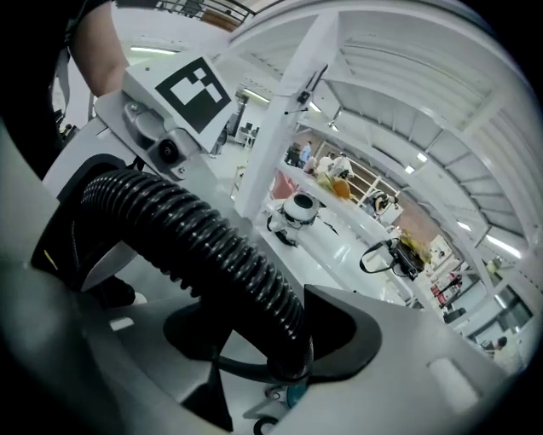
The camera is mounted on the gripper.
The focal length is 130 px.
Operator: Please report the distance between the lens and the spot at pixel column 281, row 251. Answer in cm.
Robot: roughly 149.0 cm
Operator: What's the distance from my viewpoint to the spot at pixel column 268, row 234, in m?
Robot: roughly 1.615 m
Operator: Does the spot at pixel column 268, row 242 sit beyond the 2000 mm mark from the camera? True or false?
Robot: false
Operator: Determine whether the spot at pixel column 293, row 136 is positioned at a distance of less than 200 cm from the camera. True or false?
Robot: true
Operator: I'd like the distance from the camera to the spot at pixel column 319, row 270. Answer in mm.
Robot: roughly 1493 mm
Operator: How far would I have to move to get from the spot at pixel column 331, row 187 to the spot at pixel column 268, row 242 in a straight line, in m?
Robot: roughly 0.915 m
